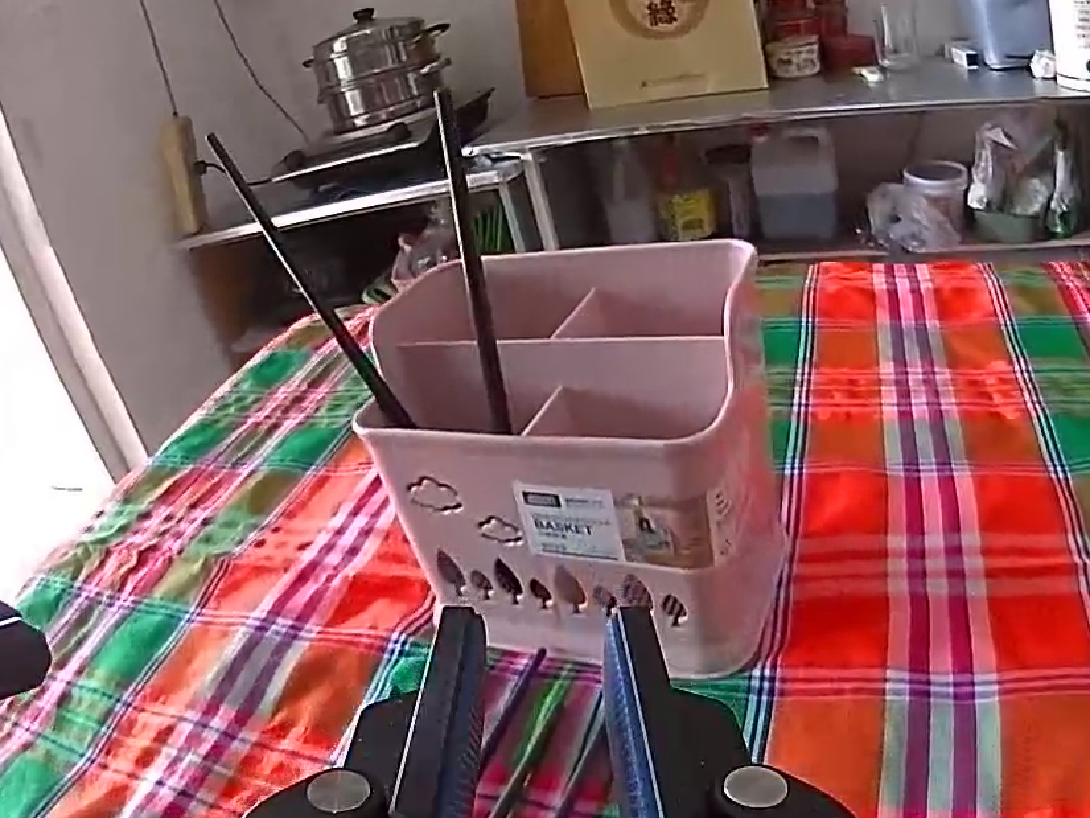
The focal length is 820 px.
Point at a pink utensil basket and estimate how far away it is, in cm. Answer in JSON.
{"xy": [634, 488], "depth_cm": 26.7}
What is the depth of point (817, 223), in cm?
144.2
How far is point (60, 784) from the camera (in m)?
0.32
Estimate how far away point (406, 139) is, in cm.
129.5
